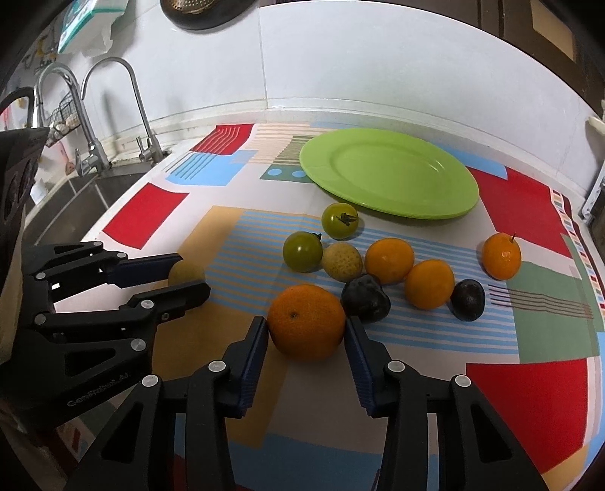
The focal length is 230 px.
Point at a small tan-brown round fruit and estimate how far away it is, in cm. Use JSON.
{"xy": [341, 261], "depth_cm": 14.8}
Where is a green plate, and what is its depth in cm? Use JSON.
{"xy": [385, 171], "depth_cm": 25.2}
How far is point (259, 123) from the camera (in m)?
0.355
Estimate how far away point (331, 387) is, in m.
0.115
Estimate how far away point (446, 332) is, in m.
0.129
